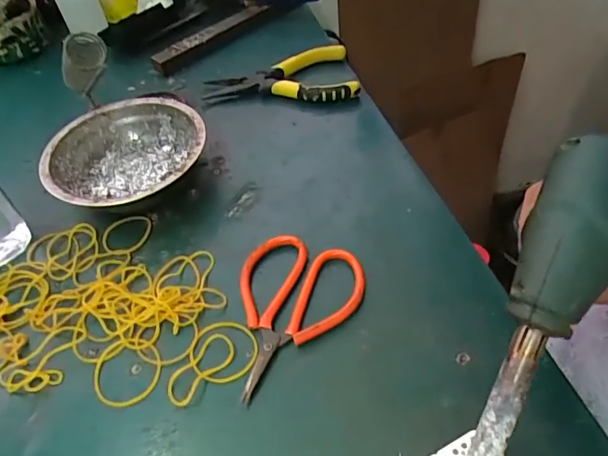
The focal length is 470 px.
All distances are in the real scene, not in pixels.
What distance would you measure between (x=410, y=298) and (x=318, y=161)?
147mm

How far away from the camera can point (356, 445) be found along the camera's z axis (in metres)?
0.25

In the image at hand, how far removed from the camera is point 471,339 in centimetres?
28.7

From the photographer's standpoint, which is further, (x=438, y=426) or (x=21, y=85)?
(x=21, y=85)

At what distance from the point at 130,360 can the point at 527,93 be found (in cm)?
89.8

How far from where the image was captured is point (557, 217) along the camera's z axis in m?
0.20

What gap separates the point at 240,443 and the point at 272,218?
16.4 centimetres

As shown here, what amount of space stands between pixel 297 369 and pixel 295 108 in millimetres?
262

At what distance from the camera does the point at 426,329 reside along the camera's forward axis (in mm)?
296

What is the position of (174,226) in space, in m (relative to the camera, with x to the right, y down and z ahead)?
(-0.102, -0.001, 0.369)

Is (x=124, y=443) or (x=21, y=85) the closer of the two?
(x=124, y=443)

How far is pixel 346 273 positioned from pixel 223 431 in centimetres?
12.6

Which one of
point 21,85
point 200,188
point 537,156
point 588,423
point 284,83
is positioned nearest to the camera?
point 588,423

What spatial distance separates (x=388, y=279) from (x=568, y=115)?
90.4 cm

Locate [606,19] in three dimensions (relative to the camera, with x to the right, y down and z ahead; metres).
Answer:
(0.533, -0.368, 0.827)

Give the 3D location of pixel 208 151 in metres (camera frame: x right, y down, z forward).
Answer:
(-0.085, -0.068, 0.419)

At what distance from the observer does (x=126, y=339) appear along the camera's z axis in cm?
30.2

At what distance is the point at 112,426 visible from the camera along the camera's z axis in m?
0.27

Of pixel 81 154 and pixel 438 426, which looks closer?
pixel 438 426

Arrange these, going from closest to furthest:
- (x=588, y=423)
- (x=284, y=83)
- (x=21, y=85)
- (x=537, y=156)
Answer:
(x=588, y=423), (x=284, y=83), (x=21, y=85), (x=537, y=156)

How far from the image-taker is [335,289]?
0.32 meters

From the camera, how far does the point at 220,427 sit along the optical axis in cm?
26.6

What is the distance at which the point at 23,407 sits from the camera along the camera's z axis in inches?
11.09
